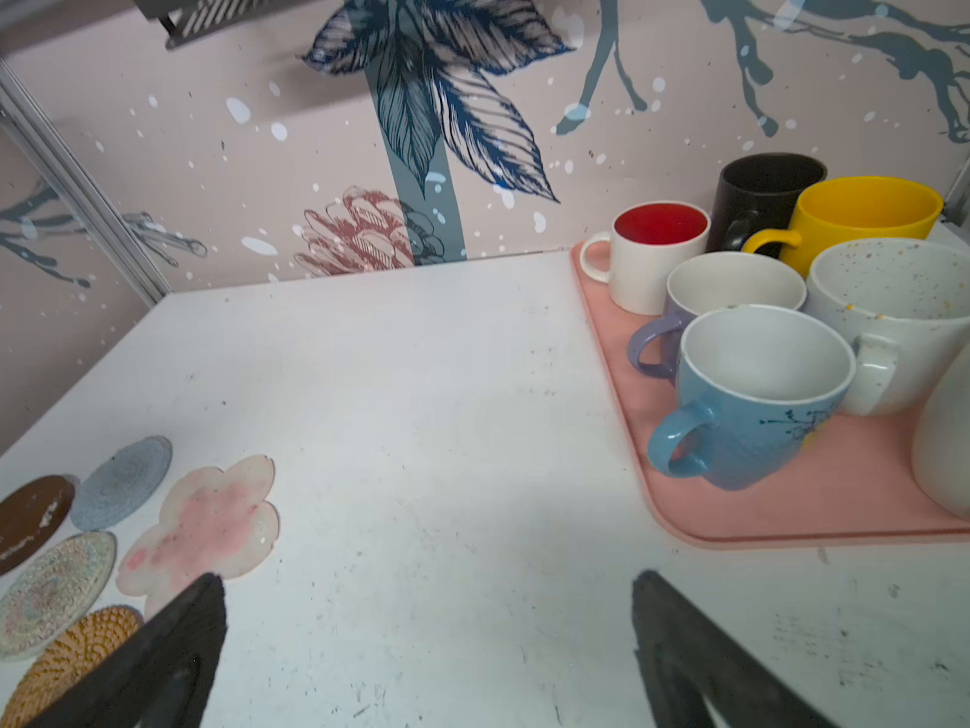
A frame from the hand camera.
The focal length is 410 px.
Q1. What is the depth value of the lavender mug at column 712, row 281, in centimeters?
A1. About 34.4 cm from the camera.

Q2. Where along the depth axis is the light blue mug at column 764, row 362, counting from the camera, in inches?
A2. 10.8 in.

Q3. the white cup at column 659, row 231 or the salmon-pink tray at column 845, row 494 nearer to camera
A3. Looks like the salmon-pink tray.

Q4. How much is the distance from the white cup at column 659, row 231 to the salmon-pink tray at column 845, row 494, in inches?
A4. approx 10.3 in

